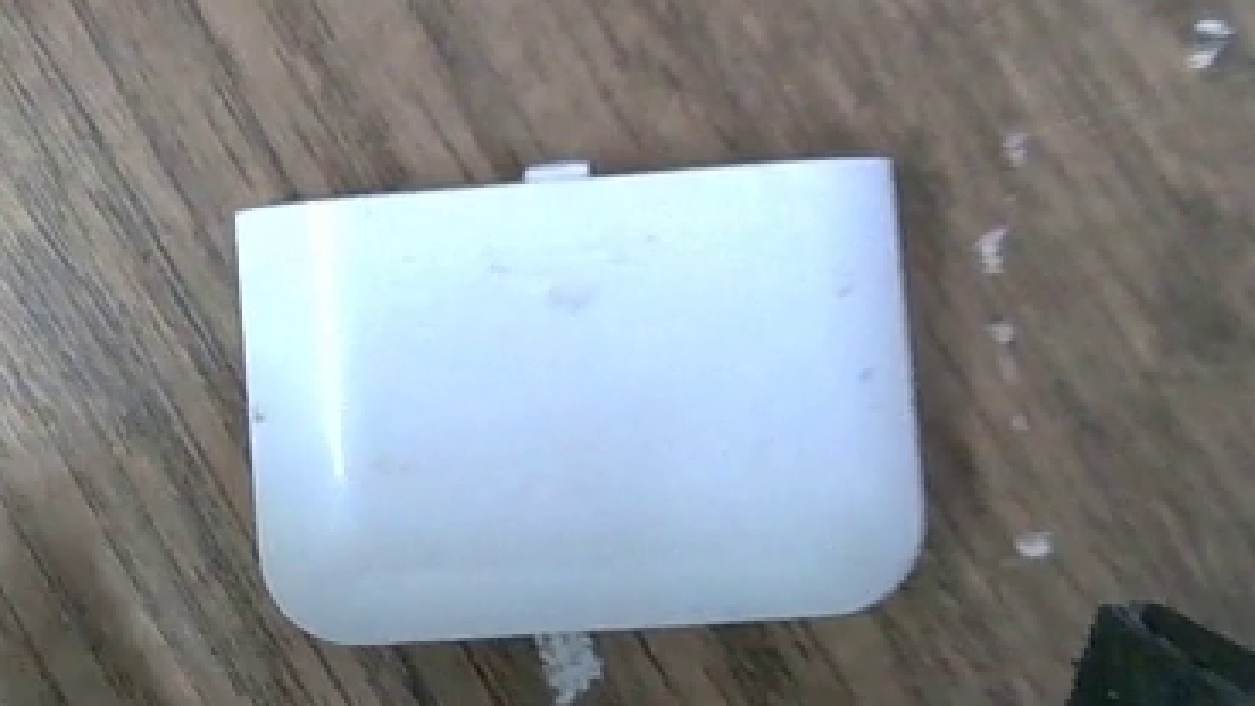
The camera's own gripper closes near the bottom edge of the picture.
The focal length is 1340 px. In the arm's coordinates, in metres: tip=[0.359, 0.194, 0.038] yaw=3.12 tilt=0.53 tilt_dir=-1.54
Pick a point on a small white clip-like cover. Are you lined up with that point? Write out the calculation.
Small white clip-like cover: at (560, 404)
Spot straight below the gripper: (462, 650)
Gap right in the picture ~ 0.008 m
Gap up in the picture ~ 0.019 m
Picture right, in the arm's axes = (cos(yaw), sin(yaw)) = (cos(3.12), sin(3.12)) = (-1.000, 0.022)
Picture up, in the arm's axes = (-sin(yaw), cos(yaw)) = (-0.022, -1.000)
Move = gap right * picture right + gap up * picture up = 0.008 * (-1.000, 0.022) + 0.019 * (-0.022, -1.000) = (-0.008, -0.019) m
Target = tip + move = (0.359, 0.194) + (-0.008, -0.019) = (0.351, 0.175) m
Length of the move = sqrt((-0.008)**2 + (-0.019)**2) = 0.021 m
Lined up (within 0.02 m)? 0.021 >= 0.02, so no
